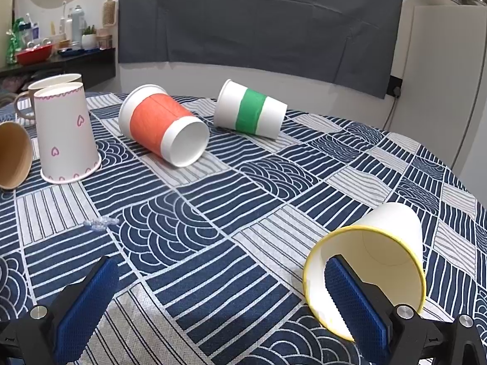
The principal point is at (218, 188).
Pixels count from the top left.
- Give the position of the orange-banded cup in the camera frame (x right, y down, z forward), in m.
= -0.067, -0.070, 0.252
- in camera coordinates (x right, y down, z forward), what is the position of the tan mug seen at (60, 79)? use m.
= -0.285, -0.195, 0.372
